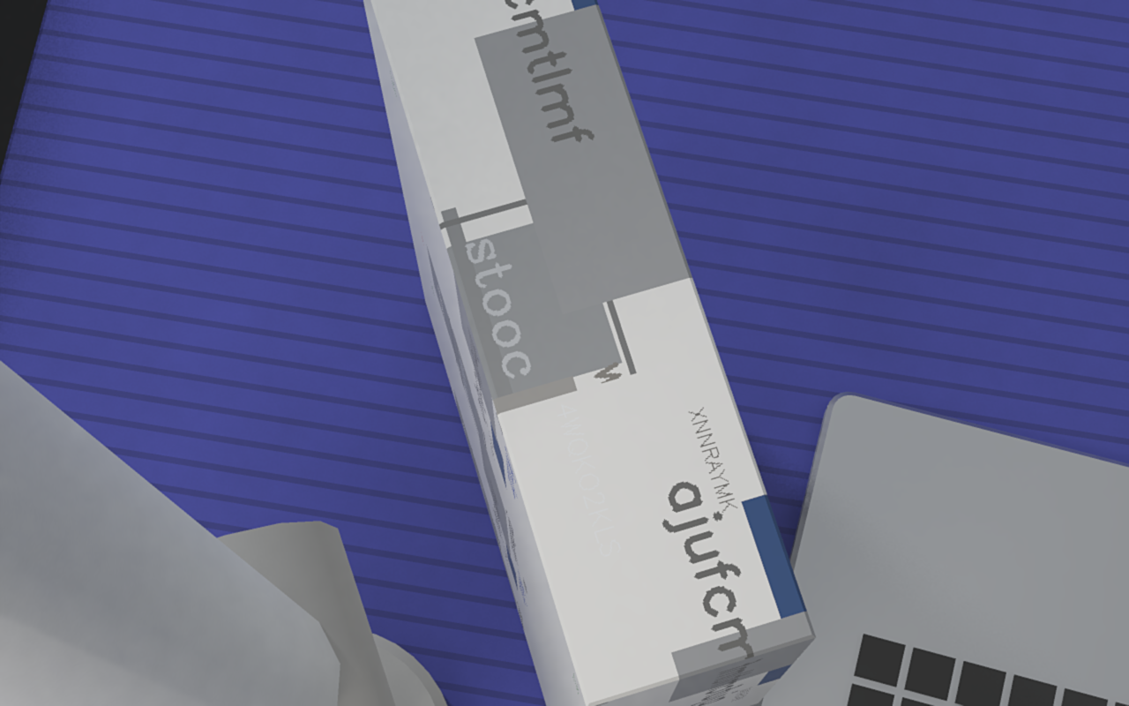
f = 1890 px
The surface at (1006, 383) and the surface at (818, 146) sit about 12 cm from each other.
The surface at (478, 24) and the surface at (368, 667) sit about 17 cm from each other.
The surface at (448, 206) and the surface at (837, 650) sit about 32 cm from each other.
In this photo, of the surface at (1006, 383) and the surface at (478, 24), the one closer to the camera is the surface at (478, 24).
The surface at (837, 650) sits 70 cm from the camera.
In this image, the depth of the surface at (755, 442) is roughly 73 cm.
